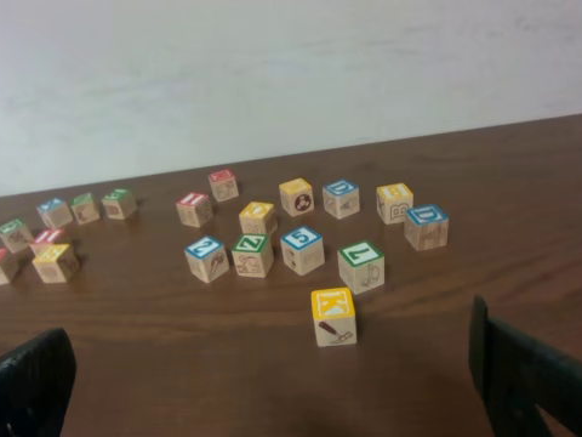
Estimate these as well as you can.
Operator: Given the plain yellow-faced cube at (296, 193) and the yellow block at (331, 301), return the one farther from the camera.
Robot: the plain yellow-faced cube
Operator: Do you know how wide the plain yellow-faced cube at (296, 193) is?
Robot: around 1.5 inches
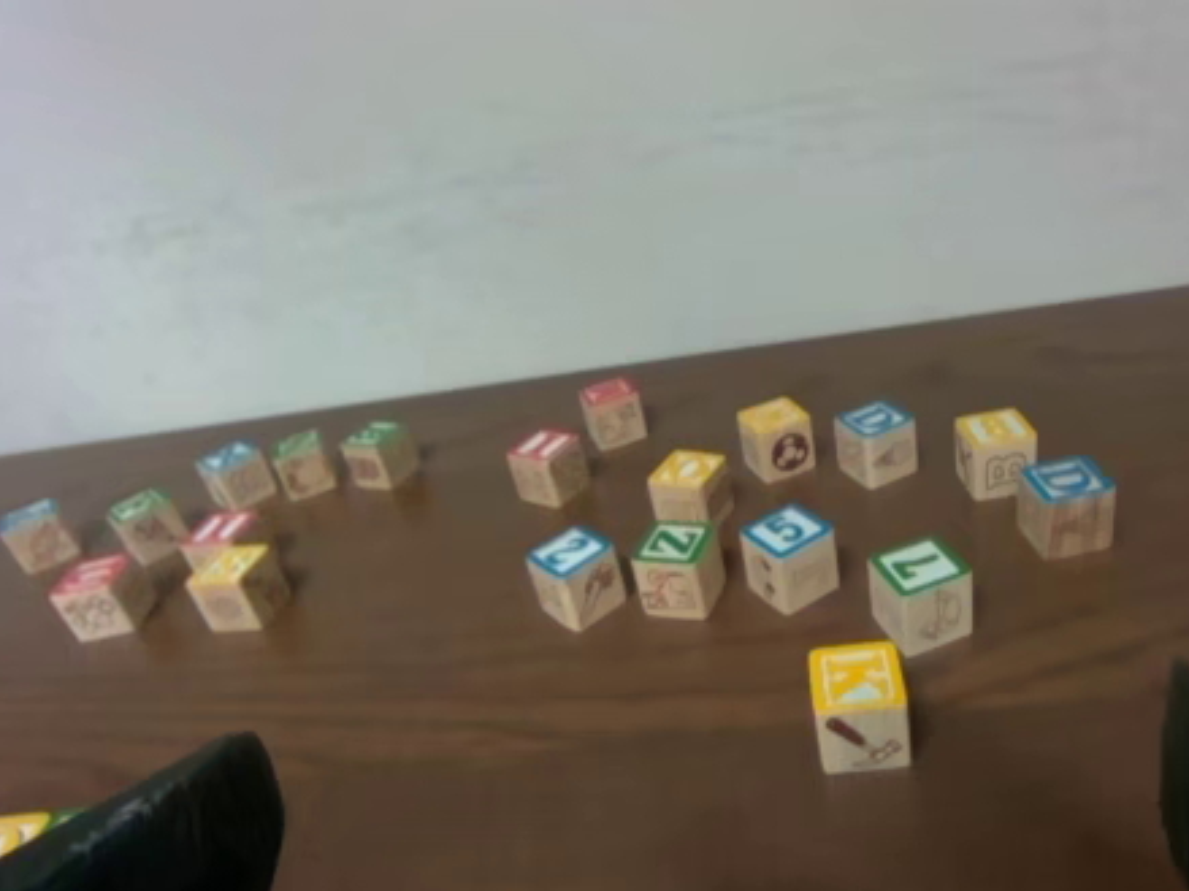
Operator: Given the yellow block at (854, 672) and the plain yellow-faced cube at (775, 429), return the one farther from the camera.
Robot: the plain yellow-faced cube
